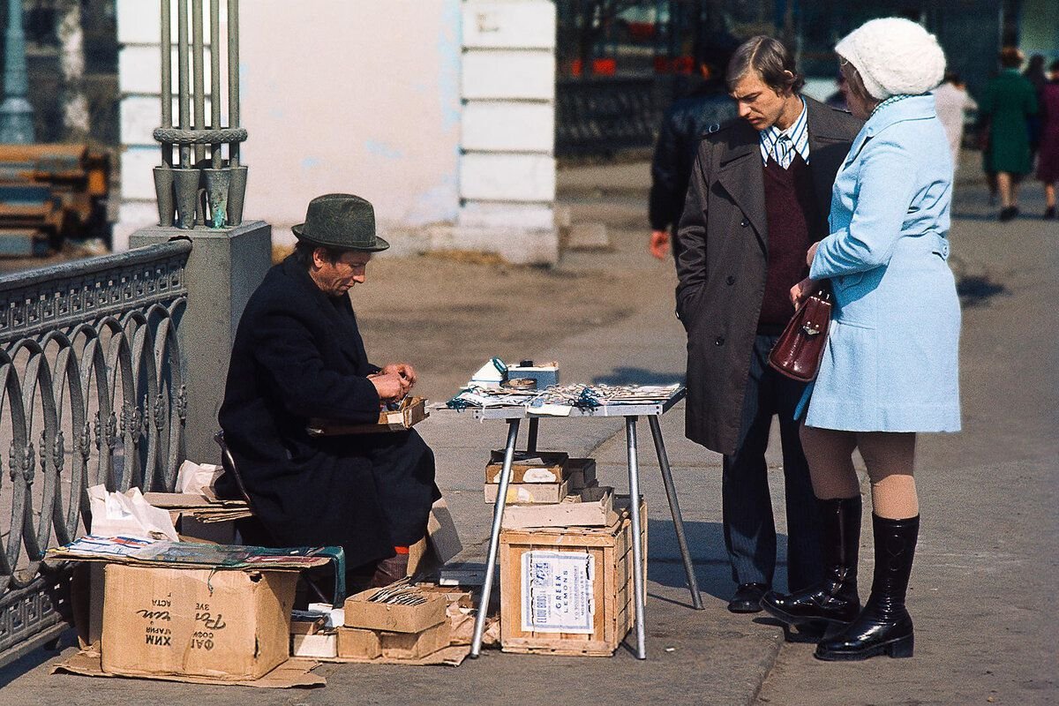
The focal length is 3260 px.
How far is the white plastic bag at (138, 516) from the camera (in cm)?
957.0
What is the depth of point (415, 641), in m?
9.320
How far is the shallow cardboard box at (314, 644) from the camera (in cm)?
934.4
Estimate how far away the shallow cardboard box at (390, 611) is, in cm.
920.3
